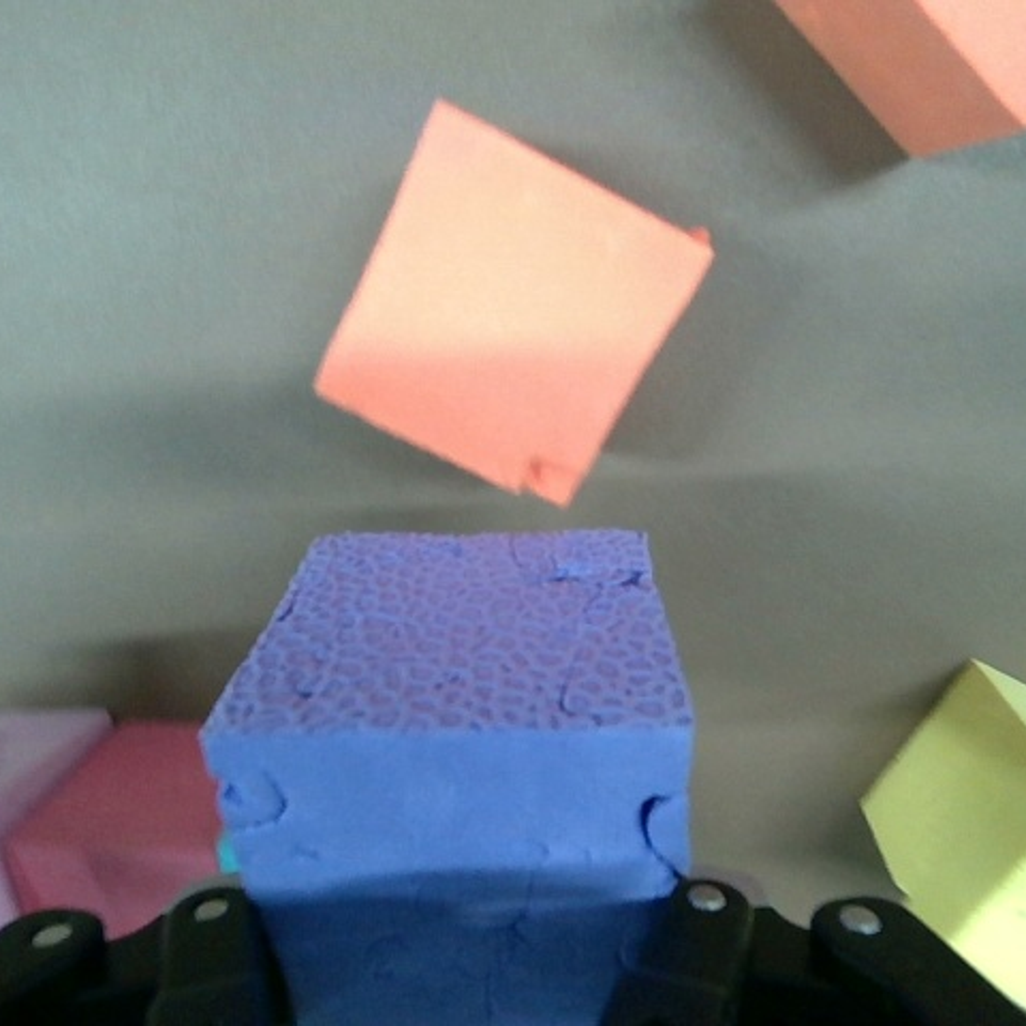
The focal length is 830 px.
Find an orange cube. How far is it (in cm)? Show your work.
Position in the image: (520, 298)
Edges: (435, 453), (576, 175)
Apparent size = sqrt((576 - 435)^2 + (453 - 175)^2) = 312 px
Physical size: about 6.1 cm
Distance = focal length * physical size / apparent size = 830 * 6.1 / 312 = 16.2 cm
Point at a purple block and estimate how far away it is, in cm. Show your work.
Position in the image: (449, 738)
Edges: (219, 778), (687, 778)
Apparent size = 687 - 219 = 468 px
Physical size: about 5.8 cm
Distance = focal length * physical size / apparent size = 830 * 5.8 / 468 = 10.3 cm
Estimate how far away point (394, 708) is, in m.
0.104
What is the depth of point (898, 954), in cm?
9.9
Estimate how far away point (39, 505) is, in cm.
25.1
